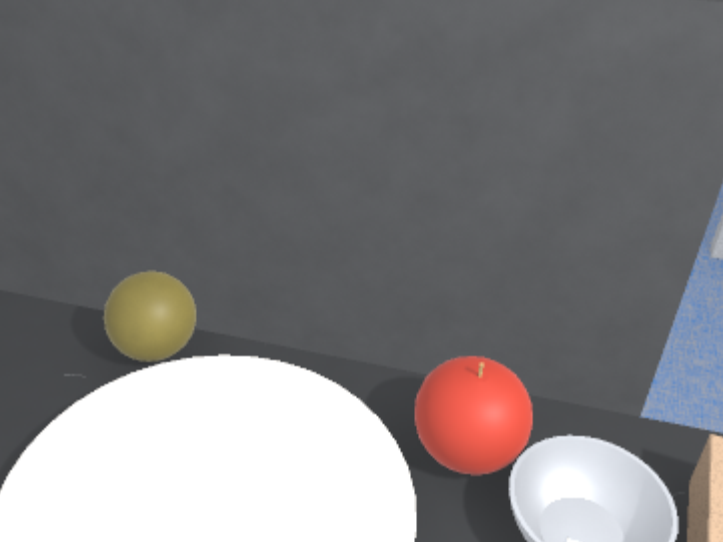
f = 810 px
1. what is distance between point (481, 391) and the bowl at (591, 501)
0.104m.
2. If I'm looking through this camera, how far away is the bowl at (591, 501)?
0.525m.
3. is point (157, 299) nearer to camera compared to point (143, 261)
Yes.
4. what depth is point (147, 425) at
0.550m.
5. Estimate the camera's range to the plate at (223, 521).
0.500m.
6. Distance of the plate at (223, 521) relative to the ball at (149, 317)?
0.152m.
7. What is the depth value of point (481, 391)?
0.506m.
